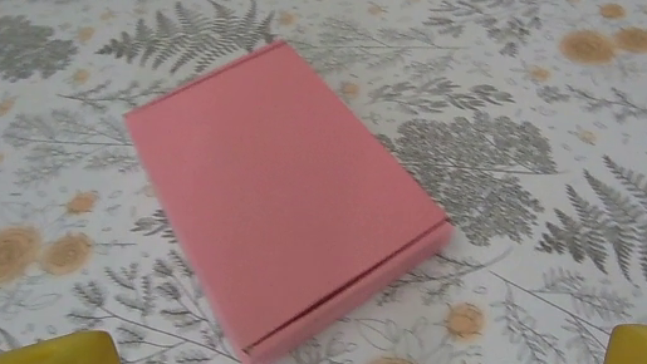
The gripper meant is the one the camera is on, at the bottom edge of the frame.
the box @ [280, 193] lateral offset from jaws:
Left 4.5 cm.
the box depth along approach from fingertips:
19.0 cm.
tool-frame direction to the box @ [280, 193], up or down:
Down.
